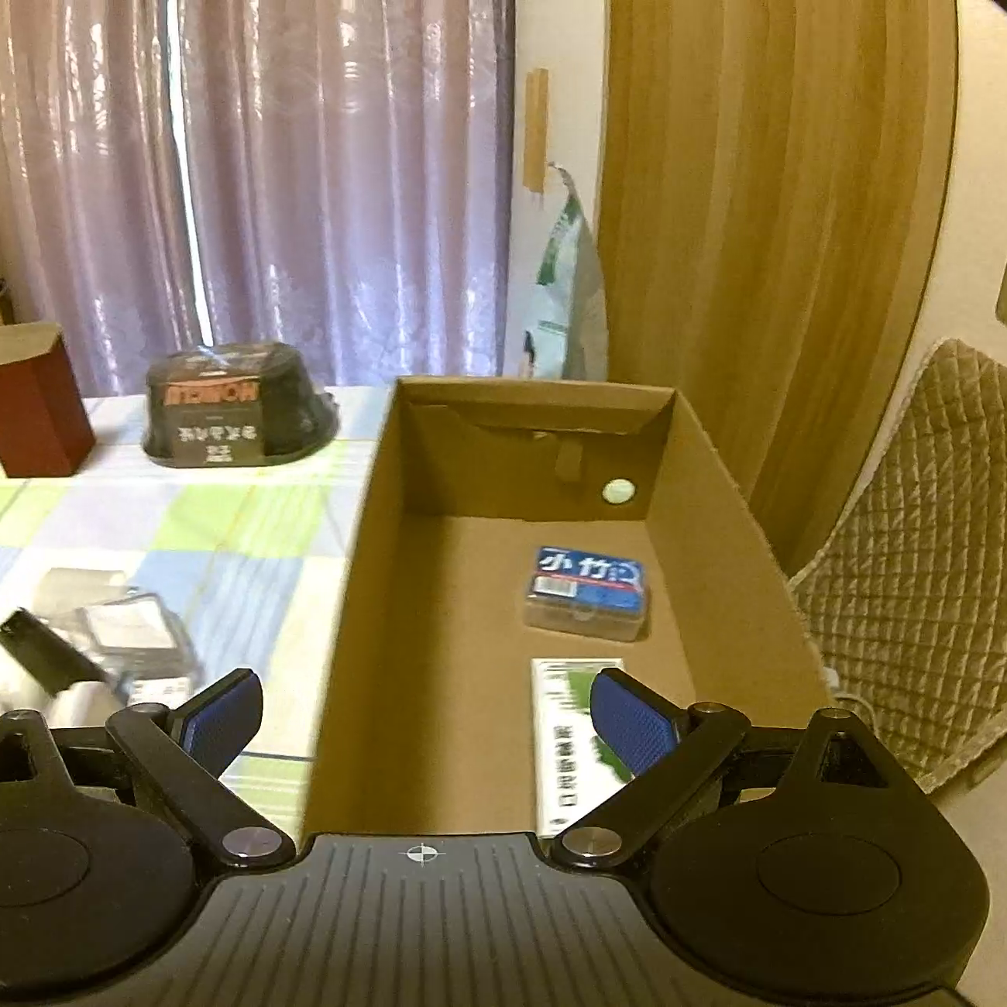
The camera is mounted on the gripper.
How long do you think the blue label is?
7.6 cm.
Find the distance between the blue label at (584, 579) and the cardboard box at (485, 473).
11.9 cm.
